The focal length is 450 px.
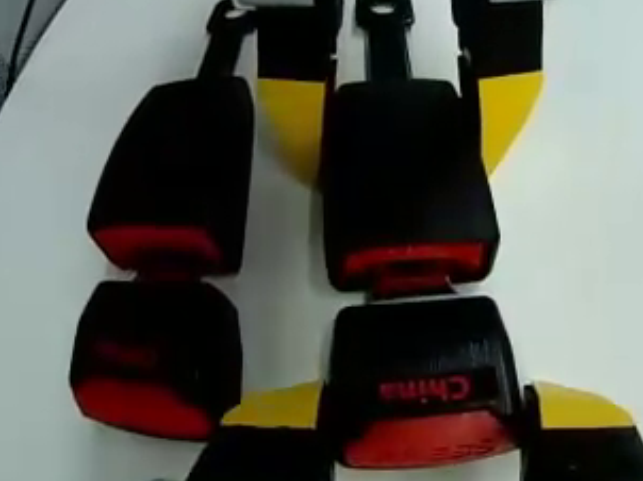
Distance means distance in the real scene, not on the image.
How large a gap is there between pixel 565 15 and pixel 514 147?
0.11 m

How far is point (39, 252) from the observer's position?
0.17m

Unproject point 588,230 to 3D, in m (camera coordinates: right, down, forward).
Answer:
(0.101, -0.002, 0.152)

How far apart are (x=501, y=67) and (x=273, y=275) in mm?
102

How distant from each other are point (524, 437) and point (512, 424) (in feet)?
0.04

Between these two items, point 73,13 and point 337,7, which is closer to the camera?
point 337,7

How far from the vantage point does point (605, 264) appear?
0.474 ft

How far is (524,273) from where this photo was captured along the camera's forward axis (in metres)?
0.15

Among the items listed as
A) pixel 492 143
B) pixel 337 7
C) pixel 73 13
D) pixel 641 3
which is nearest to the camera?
pixel 337 7

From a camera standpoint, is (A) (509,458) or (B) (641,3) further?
(B) (641,3)

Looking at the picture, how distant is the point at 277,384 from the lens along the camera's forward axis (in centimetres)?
14.2

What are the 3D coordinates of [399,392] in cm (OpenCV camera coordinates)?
(1.9, 4.0, 11.2)

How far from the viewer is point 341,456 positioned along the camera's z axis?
0.11 m

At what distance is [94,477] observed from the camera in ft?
0.43

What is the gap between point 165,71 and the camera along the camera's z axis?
215 millimetres

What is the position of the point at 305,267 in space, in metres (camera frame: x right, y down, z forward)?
(-0.006, 0.009, 0.159)

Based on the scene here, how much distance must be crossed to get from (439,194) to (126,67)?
190 millimetres

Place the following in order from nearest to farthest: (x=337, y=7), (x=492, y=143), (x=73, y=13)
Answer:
(x=337, y=7), (x=492, y=143), (x=73, y=13)

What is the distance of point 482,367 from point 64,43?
0.30 m

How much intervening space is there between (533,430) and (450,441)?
0.090ft

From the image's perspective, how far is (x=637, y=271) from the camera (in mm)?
141

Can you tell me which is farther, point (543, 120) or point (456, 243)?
point (543, 120)

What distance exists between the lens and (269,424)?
3.65 inches
